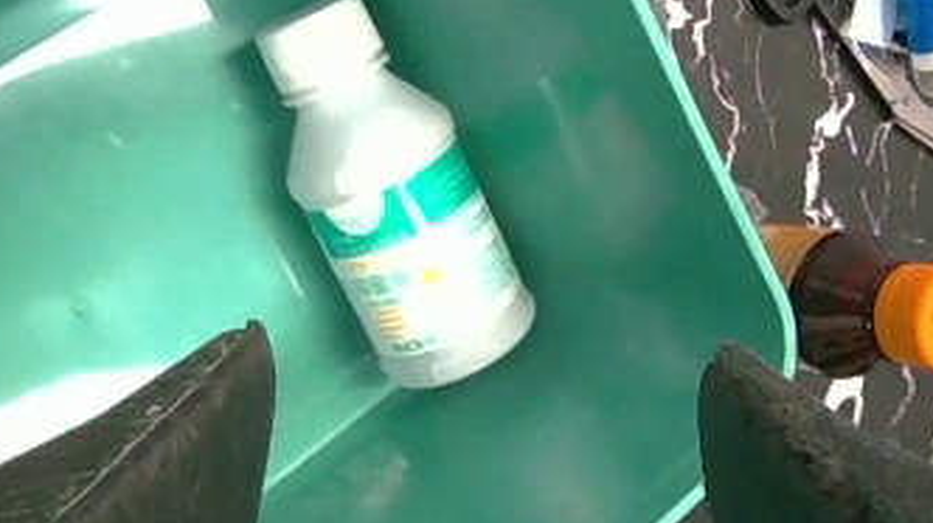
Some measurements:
In the camera view, does sliding the bottle at (386, 189) toward the orange cap at (928, 316) mean moving it right or left?
Options: right | left
right

Is the bottle at (386, 189) the wrong answer to 'which is more to the left in this image, the bottle at (386, 189) or the orange cap at (928, 316)?'
Options: yes | no
no

Discarding the one that sits lower in the picture, which of the bottle at (386, 189) or the orange cap at (928, 316) is kept?
Options: the orange cap | the bottle
the bottle

